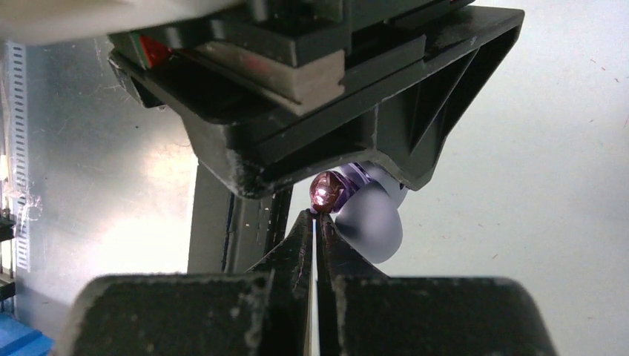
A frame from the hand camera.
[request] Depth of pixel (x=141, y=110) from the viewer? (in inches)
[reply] 17.9 inches
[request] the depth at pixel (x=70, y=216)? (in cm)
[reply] 53.8 centimeters
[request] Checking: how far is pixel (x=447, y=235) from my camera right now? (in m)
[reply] 0.357 meters
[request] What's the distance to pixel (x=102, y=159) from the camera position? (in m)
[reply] 0.494 meters
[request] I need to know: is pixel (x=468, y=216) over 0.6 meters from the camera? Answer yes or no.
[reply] no
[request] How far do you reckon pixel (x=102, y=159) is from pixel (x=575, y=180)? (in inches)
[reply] 24.3 inches
